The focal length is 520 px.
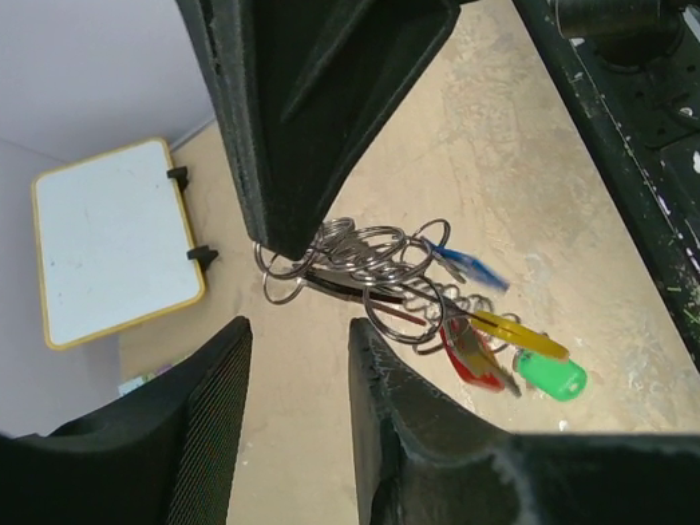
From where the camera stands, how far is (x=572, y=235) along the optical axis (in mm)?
472

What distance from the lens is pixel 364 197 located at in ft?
1.98

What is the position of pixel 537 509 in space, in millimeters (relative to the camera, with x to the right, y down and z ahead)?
(12, 16, 35)

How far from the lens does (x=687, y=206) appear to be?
42.7 cm

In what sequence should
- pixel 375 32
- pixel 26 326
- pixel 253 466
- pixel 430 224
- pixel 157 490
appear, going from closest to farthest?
pixel 157 490
pixel 375 32
pixel 430 224
pixel 253 466
pixel 26 326

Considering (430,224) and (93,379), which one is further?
(93,379)

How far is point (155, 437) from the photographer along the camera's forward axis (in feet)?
0.22

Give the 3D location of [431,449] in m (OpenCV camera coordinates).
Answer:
(0.010, 0.022, 0.063)

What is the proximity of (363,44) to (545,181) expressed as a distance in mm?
405

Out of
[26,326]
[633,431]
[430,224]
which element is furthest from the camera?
[26,326]

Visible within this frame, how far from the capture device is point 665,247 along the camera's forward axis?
0.44 metres

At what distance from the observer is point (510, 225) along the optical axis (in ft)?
1.66

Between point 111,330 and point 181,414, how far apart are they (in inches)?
25.68

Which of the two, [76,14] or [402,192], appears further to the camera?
[76,14]

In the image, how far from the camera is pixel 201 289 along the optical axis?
68.6cm

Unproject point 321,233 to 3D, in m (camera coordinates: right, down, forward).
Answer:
(-0.009, -0.009, 0.157)

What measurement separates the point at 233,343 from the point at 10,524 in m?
0.08

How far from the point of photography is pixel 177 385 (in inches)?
3.66

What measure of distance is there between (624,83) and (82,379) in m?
0.77

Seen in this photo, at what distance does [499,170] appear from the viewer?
52.0cm

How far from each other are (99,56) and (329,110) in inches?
27.47

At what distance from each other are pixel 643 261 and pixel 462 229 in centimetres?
16.2

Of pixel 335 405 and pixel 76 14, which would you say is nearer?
pixel 335 405
